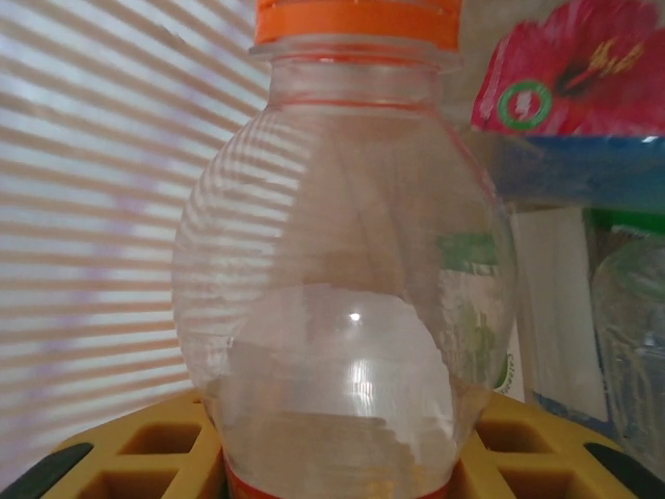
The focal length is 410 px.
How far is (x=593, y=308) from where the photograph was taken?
162 millimetres

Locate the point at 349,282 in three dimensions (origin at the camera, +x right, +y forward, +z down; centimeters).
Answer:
(0.2, 6.1, 0.5)

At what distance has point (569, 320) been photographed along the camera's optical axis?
17.3 cm

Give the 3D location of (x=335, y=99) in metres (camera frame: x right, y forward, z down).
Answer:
(0.000, 0.069, -0.025)

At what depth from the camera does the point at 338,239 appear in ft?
0.20

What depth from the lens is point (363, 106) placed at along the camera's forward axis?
0.07 m

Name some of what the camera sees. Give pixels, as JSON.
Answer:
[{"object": "clear bottle", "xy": [343, 282]}]

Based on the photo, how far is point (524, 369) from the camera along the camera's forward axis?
17.9 centimetres

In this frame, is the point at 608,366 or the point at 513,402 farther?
the point at 608,366

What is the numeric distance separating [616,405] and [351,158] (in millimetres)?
169

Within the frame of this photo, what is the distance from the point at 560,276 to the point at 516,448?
0.403 feet

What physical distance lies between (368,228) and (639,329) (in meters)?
0.13

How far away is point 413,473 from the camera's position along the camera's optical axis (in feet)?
0.18

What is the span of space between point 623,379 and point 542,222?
0.223ft

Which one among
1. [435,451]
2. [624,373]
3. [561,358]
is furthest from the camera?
[561,358]

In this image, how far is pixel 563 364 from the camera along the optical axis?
178 mm

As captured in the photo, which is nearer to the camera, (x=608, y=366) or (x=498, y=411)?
(x=498, y=411)

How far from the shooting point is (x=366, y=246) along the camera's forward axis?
0.201 ft
